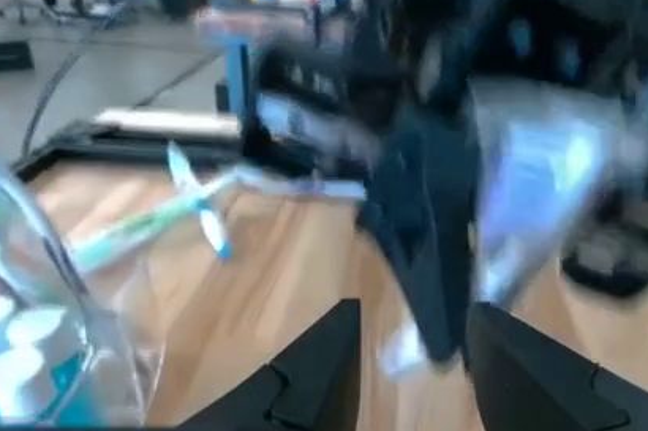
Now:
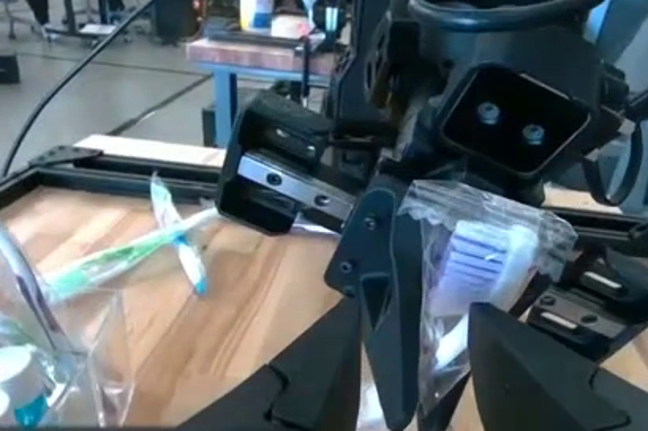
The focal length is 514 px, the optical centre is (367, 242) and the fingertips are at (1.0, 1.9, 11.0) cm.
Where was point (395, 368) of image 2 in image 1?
[436, 304]
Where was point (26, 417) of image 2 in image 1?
[62, 376]
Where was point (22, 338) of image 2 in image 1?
[52, 299]
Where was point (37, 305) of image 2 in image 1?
[64, 267]
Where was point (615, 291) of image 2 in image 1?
out of view
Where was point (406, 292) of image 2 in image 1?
[444, 230]
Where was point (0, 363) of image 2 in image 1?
[32, 326]
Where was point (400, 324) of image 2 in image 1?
[439, 260]
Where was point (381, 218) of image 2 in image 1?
[412, 159]
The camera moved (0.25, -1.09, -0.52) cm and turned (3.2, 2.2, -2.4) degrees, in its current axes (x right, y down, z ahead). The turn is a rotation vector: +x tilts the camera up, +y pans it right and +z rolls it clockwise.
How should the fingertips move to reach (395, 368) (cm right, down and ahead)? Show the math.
Match in image 1: (436, 304)
Lens distortion: small
Without the rotation = (436, 304) rotated by (-3.2, -2.2, 2.4) degrees = (413, 335)
Parallax in y = 335 - 368 = -33 px
Pixels from centre = 335 - 242 = 93 px
Depth = (focal length · move down - pixels from centre · move ahead) / parallax = (514 · (-1.09) - 93 · (-0.52)) / (-33) = (-560.26 - (-48.36)) / (-33) = -511.9 / (-33) = 15.5 cm
Right of the camera = (x - centre x) · depth / focal length = (395 - 367) · 15.5 / 514 = 0.8 cm
Down from the camera = (y - centre y) · depth / focal length = (368 - 242) · 15.5 / 514 = 3.8 cm
Offset = (right, down, depth) - fingertips = (0.8, 3.8, 15.5) - (1.0, 1.9, 11.0) = (-0.2, 1.9, 4.5) cm
Between the fingers? no
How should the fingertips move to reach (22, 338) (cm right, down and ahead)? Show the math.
Match in image 1: (52, 299)
Lens distortion: small
Without the rotation = (52, 299) rotated by (-3.2, -2.2, 2.4) degrees = (19, 316)
Parallax in y = 316 - 338 = -22 px
Pixels from centre = 316 - 242 = 74 px
Depth = (focal length · move down - pixels from centre · move ahead) / parallax = (514 · (-1.09) - 74 · (-0.52)) / (-22) = (-560.26 - (-38.48)) / (-22) = -521.78 / (-22) = 23.7 cm
Right of the camera ≈ -16.1 cm
Down from the camera ≈ 4.5 cm
Offset = (right, down, depth) - fingertips = (-16.1, 4.5, 23.7) - (1.0, 1.9, 11.0) = (-17.1, 2.6, 12.7) cm
Between the fingers? no
